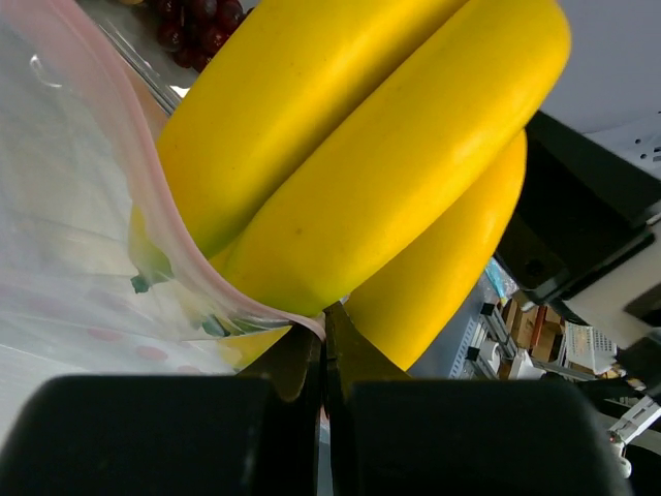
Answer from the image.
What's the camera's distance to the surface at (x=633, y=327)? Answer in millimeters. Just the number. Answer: 168
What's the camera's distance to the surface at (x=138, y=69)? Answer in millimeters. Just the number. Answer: 318
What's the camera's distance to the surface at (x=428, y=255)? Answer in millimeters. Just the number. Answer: 141
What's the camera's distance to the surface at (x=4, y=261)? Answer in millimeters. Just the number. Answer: 264
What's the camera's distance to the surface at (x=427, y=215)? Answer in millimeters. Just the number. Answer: 120
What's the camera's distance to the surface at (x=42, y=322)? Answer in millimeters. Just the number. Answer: 283
